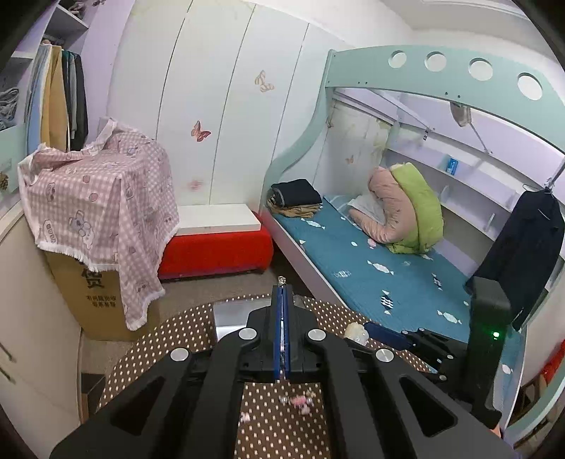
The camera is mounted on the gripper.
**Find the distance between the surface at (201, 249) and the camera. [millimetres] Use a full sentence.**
The estimated depth of the surface at (201, 249) from the camera is 1185 millimetres.

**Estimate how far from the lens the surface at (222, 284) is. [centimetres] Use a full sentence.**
Relative to the camera, the surface at (222, 284) sits at a depth of 136.0 centimetres.

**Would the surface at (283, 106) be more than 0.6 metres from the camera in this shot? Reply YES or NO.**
YES

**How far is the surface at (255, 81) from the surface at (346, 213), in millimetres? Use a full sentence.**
Going straight from the surface at (255, 81) to the surface at (346, 213) covers 1163 millimetres.

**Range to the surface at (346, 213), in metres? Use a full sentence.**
From the lens, the surface at (346, 213) is about 1.649 metres away.

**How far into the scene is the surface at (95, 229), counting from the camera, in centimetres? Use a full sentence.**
Relative to the camera, the surface at (95, 229) sits at a depth of 48.0 centimetres.

